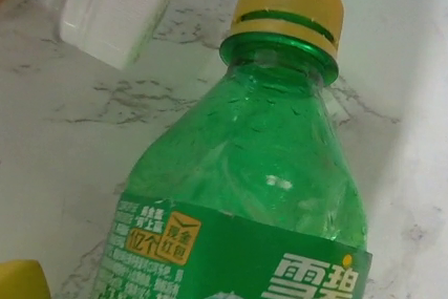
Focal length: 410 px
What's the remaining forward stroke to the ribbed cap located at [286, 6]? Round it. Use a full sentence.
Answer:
Only counting the approach direction, the ribbed cap located at [286, 6] is forward of the fingertip plane by 4 cm.
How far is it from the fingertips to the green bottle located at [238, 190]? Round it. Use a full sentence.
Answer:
The green bottle located at [238, 190] is located 3 cm from the end effector's fingertips.
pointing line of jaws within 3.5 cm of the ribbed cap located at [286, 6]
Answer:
No
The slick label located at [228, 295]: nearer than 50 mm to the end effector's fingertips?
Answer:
Yes
